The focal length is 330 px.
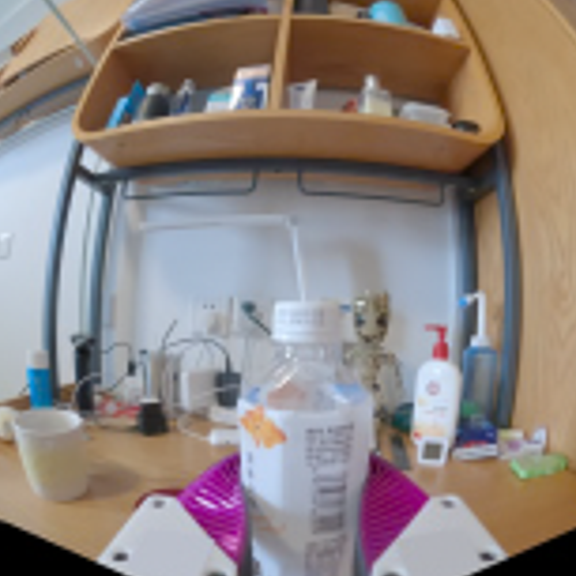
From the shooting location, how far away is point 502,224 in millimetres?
481

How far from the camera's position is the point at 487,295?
0.582 metres

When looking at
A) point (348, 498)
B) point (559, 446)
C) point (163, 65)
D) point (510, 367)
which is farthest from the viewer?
point (163, 65)

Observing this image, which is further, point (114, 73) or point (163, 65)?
point (163, 65)

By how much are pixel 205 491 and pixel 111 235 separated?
765mm

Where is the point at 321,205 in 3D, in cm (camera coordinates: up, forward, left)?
(18.3, 70.8, -7.3)

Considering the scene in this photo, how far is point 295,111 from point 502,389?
56.3 centimetres

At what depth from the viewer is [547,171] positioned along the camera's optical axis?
36.8cm

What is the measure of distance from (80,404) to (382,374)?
0.556 meters

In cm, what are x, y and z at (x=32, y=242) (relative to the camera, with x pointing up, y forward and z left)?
(15.5, 74.0, 75.7)

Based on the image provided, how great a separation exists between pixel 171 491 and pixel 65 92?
1027mm

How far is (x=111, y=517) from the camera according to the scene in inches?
8.63

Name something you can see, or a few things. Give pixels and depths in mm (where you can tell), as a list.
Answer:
- white mug (50, 453): 219 mm
- white pump bottle (438, 393): 427 mm
- wooden desk (122, 468): 329 mm
- wooden shelf (284, 69): 470 mm
- clear plastic water bottle (306, 457)

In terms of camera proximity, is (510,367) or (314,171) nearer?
(510,367)

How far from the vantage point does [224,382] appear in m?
0.575

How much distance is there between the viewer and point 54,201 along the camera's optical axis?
0.748 meters

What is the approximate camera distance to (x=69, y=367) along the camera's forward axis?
2.276ft

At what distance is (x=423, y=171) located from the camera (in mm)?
578
